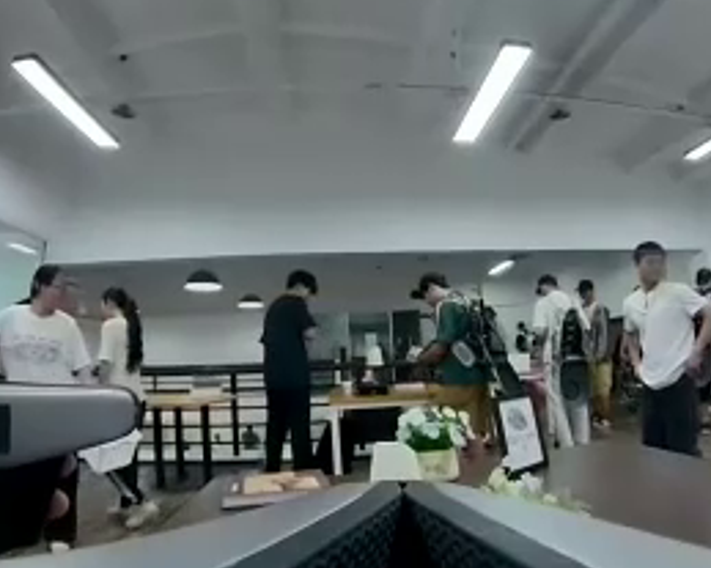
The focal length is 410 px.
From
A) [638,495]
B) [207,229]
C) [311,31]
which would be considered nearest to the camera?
[638,495]

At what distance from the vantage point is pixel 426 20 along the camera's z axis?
2964 millimetres

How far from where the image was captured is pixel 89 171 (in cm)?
417.5

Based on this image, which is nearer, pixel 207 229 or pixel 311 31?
pixel 311 31

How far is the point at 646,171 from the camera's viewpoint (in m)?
4.555

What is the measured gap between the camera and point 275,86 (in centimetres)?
368.6

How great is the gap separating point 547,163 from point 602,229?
41.50 inches

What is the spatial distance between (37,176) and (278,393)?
3.466m

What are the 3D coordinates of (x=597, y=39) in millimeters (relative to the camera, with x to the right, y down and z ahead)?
(1911, -1993, 2700)

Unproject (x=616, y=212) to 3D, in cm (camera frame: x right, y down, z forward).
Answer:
(320.7, -88.3, 447.2)

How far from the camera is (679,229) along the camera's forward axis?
4462 mm

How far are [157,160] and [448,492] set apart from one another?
15.970 ft

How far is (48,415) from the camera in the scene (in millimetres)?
130

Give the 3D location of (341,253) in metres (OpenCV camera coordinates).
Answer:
(-0.145, -0.309, 4.261)

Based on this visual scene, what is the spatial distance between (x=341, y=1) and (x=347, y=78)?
2.980 feet

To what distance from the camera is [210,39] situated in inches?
124.43

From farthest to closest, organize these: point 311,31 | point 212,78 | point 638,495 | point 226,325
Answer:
point 226,325, point 212,78, point 311,31, point 638,495

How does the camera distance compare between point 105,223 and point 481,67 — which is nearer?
point 481,67

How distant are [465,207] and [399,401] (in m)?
2.389

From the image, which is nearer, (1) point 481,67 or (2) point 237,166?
(1) point 481,67

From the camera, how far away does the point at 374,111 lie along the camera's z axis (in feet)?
13.547

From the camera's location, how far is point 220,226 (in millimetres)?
4196

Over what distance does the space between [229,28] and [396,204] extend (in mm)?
2325
